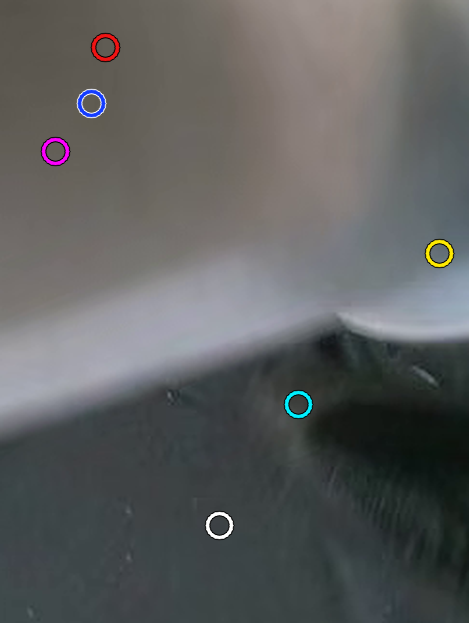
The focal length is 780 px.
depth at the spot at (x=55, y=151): 4.3 centimetres.
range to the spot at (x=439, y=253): 6.8 centimetres.
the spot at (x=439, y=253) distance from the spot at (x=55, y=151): 3.8 centimetres.
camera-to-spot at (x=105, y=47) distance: 4.3 centimetres.
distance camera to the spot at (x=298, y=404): 8.7 centimetres.
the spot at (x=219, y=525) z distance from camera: 20.3 centimetres.
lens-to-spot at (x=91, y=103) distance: 4.3 centimetres.
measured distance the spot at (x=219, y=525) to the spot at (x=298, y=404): 12.4 centimetres.
